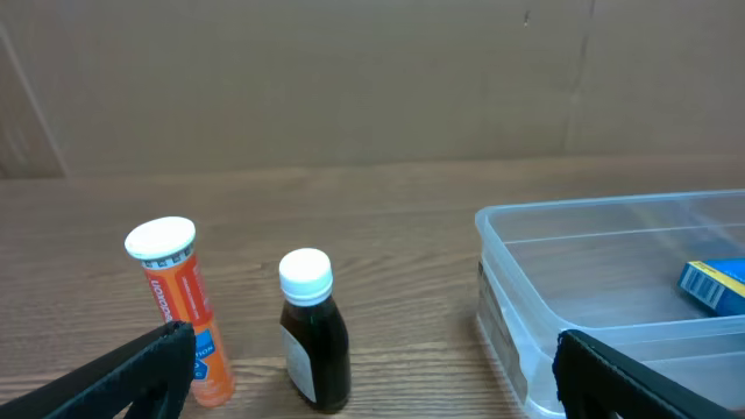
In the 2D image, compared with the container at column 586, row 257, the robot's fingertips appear lower.
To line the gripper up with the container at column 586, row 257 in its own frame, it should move 7.2 inches to the right and 4.2 inches down.
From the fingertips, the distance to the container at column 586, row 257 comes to 11.6 inches.
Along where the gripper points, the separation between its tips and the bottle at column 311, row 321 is 3.8 inches.
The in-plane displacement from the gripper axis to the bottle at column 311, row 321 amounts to 1.4 inches to the left and 3.2 inches down.
